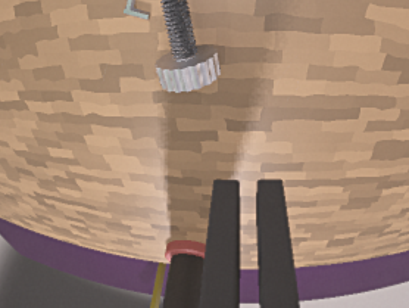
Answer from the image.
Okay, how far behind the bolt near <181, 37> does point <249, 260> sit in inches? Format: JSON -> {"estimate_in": 11.3}
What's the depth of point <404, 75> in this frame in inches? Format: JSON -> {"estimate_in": 7.3}
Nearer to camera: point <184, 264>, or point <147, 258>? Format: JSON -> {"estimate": "point <184, 264>"}
